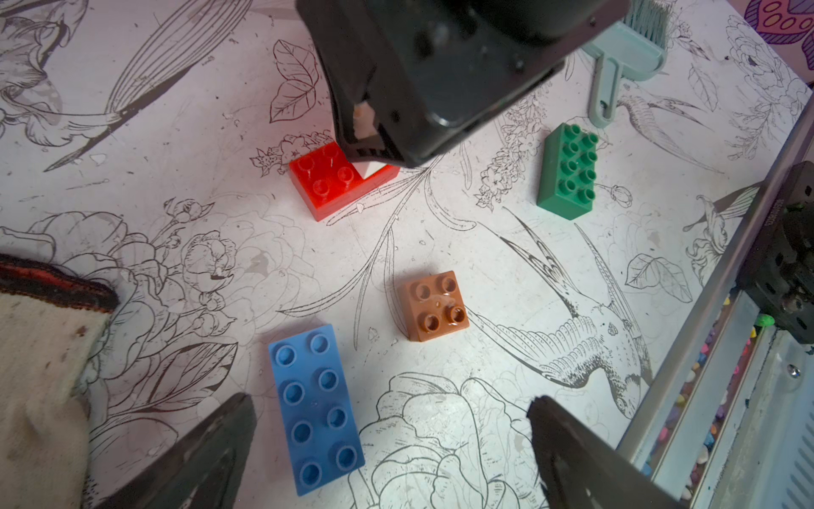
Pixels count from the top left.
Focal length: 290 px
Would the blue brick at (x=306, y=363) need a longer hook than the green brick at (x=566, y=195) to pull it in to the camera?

No.

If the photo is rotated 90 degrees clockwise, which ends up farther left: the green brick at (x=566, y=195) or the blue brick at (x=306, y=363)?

The blue brick.

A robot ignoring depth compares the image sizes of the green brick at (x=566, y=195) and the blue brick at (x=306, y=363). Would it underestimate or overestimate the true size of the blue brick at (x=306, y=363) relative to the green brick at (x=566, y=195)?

Overestimate.

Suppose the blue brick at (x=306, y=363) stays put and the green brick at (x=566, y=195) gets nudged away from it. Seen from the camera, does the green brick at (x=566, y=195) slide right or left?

Right.

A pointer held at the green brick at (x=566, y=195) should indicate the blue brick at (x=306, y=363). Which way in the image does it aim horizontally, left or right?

Left.

